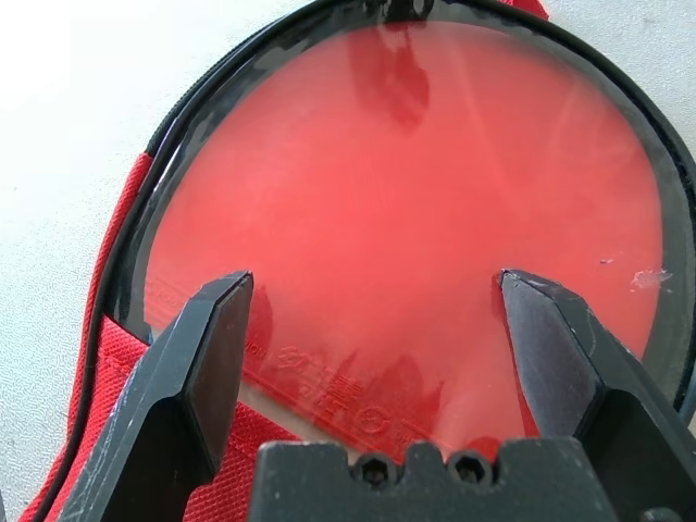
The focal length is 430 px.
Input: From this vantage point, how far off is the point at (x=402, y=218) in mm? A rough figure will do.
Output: Roughly 143mm.
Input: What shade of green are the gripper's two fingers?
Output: They're not green; they're black.
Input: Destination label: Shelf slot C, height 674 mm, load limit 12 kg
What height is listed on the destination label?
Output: The listed height is 674 mm.
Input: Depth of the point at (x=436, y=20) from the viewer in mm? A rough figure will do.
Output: Roughly 166mm.
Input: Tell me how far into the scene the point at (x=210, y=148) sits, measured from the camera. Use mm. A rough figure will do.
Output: Roughly 153mm.
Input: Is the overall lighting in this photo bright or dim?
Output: Bright
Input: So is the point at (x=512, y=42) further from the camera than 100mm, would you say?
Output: Yes.
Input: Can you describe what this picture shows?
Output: A black two-fingered gripper is positioned over a round, red item with a glossy clear cover and black edging, which rests on a pale textured surface.
